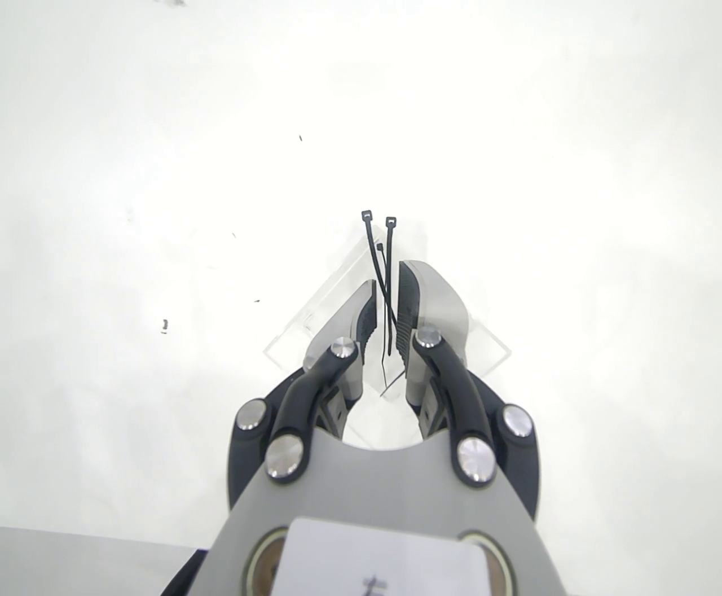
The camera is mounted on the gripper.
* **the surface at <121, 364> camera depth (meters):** 0.20
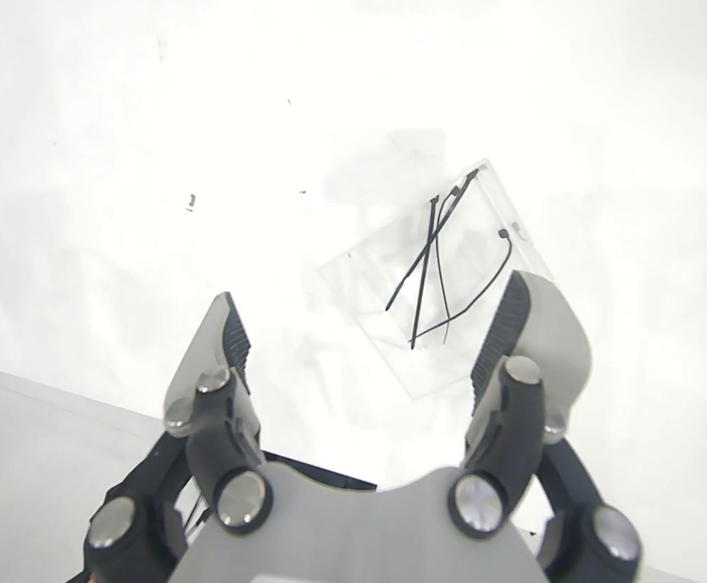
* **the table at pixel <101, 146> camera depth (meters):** 0.20
